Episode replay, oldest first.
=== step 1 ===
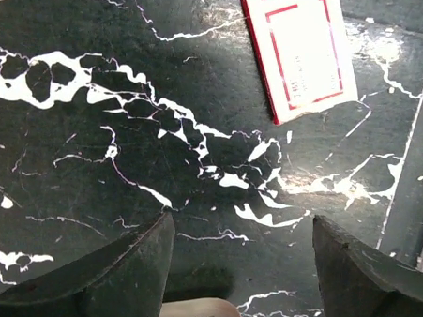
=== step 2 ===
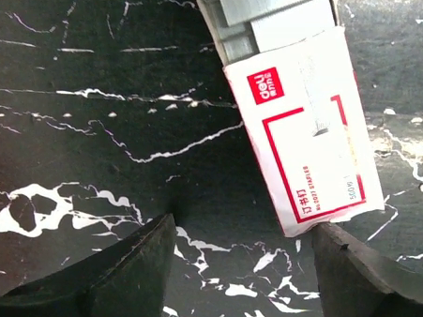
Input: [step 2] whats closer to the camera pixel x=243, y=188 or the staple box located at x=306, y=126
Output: The staple box located at x=306, y=126 is nearer.
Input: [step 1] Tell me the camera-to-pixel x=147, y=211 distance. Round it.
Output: It's 19cm away.
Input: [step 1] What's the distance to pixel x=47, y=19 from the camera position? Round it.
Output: Roughly 17cm.
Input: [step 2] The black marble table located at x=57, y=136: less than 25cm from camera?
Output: yes
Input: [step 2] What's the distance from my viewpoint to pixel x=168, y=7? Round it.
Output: The camera is 12cm from pixel x=168, y=7.
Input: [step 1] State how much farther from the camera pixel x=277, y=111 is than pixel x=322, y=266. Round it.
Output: Approximately 4cm.
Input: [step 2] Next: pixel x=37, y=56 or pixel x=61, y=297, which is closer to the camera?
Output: Pixel x=61, y=297, it seems.
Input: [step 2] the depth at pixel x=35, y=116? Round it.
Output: Its depth is about 14cm.
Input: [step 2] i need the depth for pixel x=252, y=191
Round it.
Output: The depth is 15cm.
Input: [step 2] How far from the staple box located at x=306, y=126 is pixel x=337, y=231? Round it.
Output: Roughly 4cm in a straight line.
